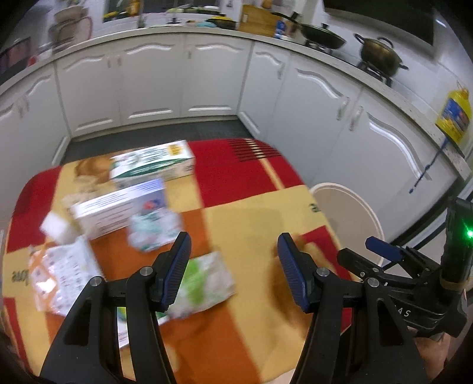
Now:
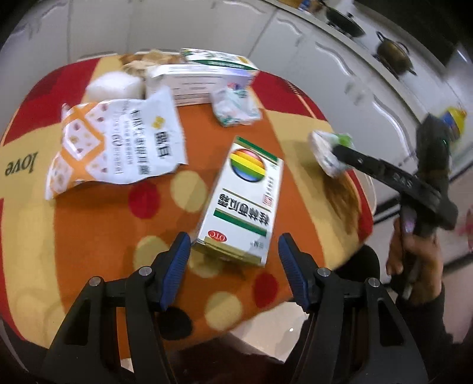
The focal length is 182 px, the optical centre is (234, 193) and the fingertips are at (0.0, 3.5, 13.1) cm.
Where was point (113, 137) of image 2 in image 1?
[61, 279]
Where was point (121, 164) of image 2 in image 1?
[69, 302]
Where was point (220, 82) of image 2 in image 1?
[136, 205]
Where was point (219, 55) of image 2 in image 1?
[146, 155]
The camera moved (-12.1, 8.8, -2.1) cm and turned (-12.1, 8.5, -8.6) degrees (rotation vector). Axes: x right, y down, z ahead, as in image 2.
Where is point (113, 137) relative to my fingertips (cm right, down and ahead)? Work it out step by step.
In image 1: (61, 279)
Lens distortion: too large to triangulate
Depth by eye ≈ 12.0 cm
Right of the camera ≈ -9.8 cm
Down from the camera ≈ -4.6 cm
Offset = (right, down, depth) - fingertips = (-9.8, -4.6, 12.0) - (0.0, 3.5, 13.1) = (-9.8, -8.1, -1.1) cm
Would the fingertips close on that exact spot? no
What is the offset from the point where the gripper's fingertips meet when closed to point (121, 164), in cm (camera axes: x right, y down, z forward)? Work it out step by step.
In image 1: (69, 302)
Lens distortion: too large to triangulate
Depth by eye ≈ 11.6 cm
Right of the camera ≈ -8.4 cm
Down from the camera ≈ -2.1 cm
Offset = (right, down, depth) - fingertips = (-8.4, -2.1, 11.6) - (0.0, 3.5, 13.1) = (-8.4, -5.6, -1.5) cm
Would the fingertips close on that exact spot? no
